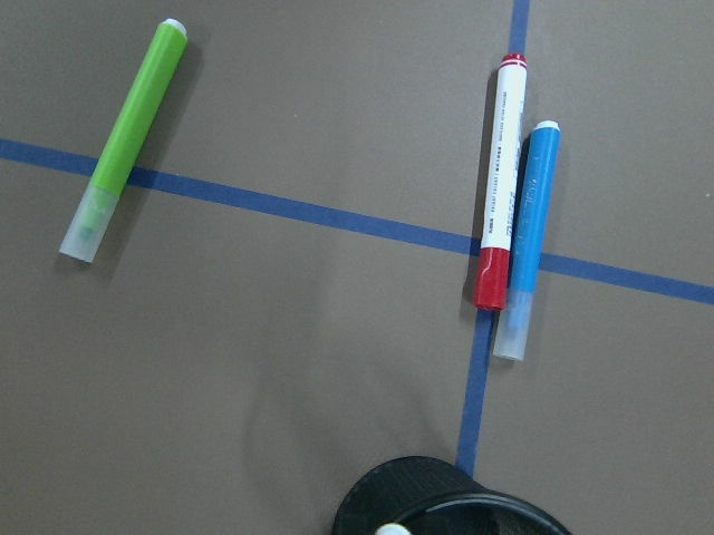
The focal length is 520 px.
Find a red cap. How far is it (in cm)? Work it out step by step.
Location: (492, 278)
Edge pixels: (489, 309), (494, 248)
Apparent size = sqrt((494 - 489)^2 + (309 - 248)^2) = 61 px
Actual size ≈ 3.2 cm
Depth = focal length * actual size / apparent size = 520 * 3.2 / 61 = 27.3 cm
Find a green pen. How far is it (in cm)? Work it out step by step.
Location: (85, 233)
Edge pixels: (74, 257), (178, 21)
Apparent size = sqrt((178 - 74)^2 + (257 - 21)^2) = 258 px
Actual size ≈ 13.2 cm
Depth = focal length * actual size / apparent size = 520 * 13.2 / 258 = 26.6 cm
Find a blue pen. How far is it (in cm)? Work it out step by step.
Location: (511, 333)
Edge pixels: (508, 357), (547, 120)
Apparent size = sqrt((547 - 508)^2 + (357 - 120)^2) = 240 px
Actual size ≈ 13.3 cm
Depth = focal length * actual size / apparent size = 520 * 13.3 / 240 = 28.8 cm
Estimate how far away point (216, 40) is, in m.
0.283
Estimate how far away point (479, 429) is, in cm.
26.5
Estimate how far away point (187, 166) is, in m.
0.270
